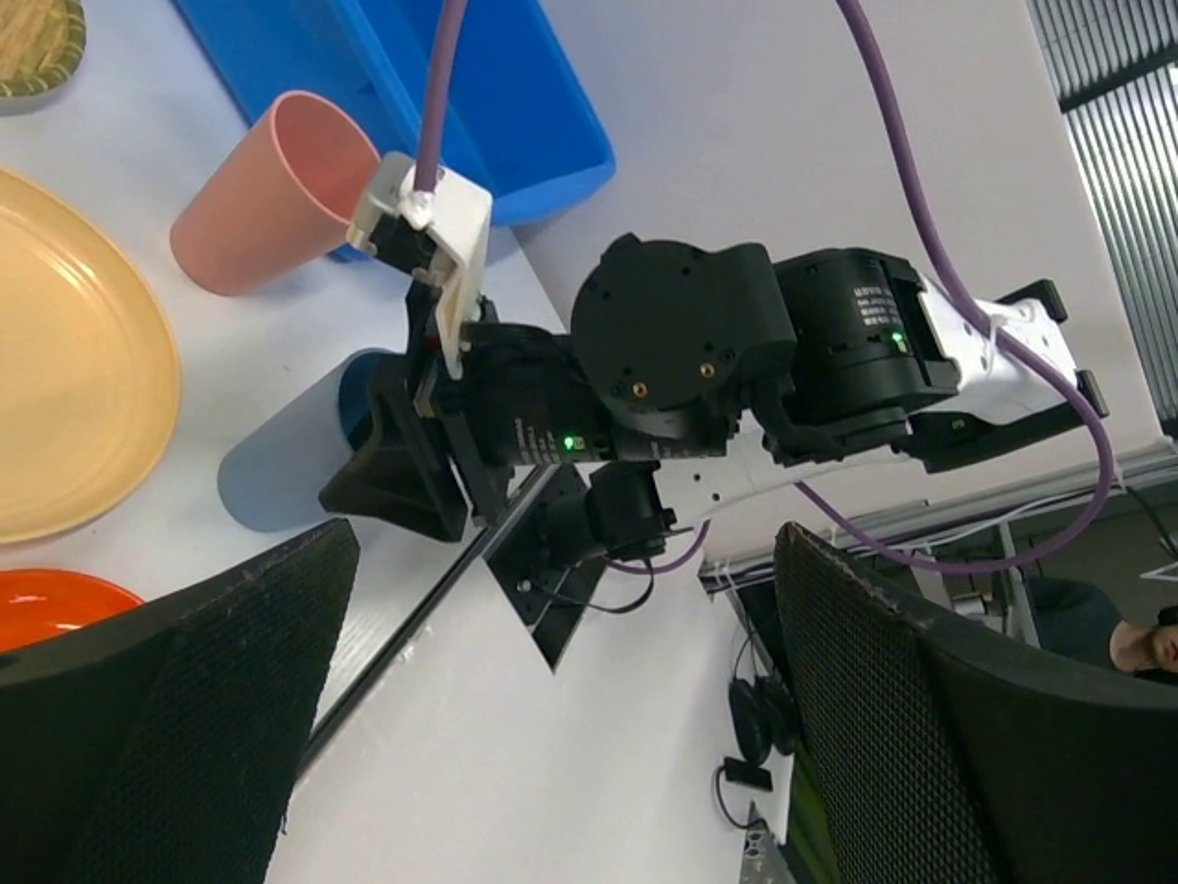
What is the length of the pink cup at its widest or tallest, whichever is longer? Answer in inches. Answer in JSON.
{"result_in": 5.6}
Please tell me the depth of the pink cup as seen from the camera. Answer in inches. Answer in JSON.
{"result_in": 16.2}
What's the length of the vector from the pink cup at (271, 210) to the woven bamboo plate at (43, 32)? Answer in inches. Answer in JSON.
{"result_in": 6.7}
